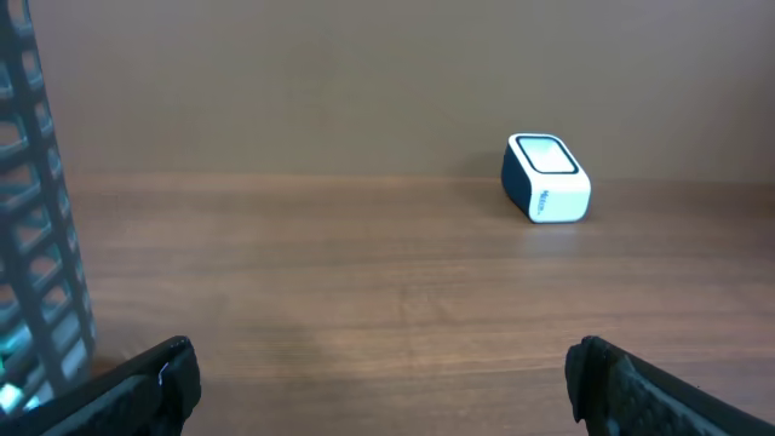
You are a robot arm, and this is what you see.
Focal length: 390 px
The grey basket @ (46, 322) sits 21.2 centimetres from the gripper's fingertips.
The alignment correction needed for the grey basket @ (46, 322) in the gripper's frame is 18.0 centimetres left and 6.7 centimetres down.
